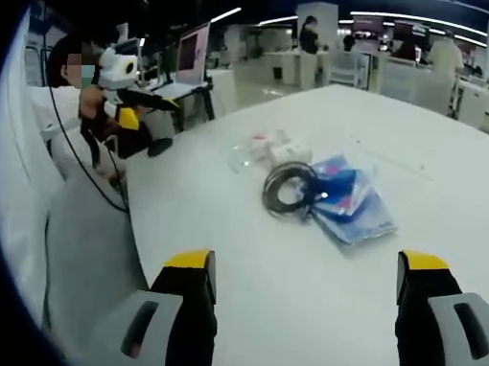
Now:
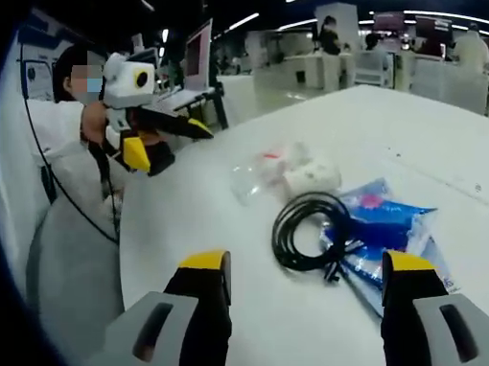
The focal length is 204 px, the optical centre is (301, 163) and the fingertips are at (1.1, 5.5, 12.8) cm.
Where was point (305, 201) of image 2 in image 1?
[286, 169]
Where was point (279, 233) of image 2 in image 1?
[267, 191]
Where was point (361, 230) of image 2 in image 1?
[325, 185]
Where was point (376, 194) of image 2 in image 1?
[336, 164]
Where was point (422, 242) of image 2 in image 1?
[365, 190]
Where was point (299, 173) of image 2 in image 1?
[281, 149]
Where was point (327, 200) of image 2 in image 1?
[302, 168]
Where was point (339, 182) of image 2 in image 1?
[311, 155]
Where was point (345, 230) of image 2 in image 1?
[314, 185]
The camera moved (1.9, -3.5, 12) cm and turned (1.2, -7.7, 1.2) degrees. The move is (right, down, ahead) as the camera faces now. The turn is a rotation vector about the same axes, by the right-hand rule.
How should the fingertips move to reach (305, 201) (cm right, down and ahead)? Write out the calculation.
Match in image 1: (286, 169)
Lens distortion: small
Without the rotation = (286, 169) rotated by (-1.2, 7.7, -1.2) degrees = (314, 173)
Parallax in y = 173 - 201 = -28 px
Pixels from centre = 173 - 163 = 10 px
Depth = (focal length * move down - pixels from centre * move ahead) / parallax = (204 * (-3.5) - 10 * 12) / (-28) = (-714 - 120) / (-28) = -834 / (-28) = 29.8 cm
Right of the camera = (x - centre x) * depth / focal length = (305 - 301) * 29.8 / 204 = 0.6 cm
Down from the camera = (y - centre y) * depth / focal length = (201 - 163) * 29.8 / 204 = 5.6 cm
From the fingertips = (right, down, depth) - fingertips = (0.6, 5.6, 29.8) - (1.1, 5.5, 12.8) = (-0.5, 0.1, 17.0) cm
Would the fingertips close on that exact spot? no
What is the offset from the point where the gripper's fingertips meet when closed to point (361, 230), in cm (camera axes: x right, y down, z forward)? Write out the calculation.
Match in image 1: (325, 185)
Lens distortion: too large to triangulate
Estimated depth ≈ 22.5 cm
Right of the camera ≈ 7.2 cm
Down from the camera ≈ 8.0 cm
From the fingertips = (right, down, depth) - fingertips = (7.2, 8.0, 22.5) - (1.1, 5.5, 12.8) = (6.1, 2.5, 9.7) cm
Would the fingertips close on that exact spot? no
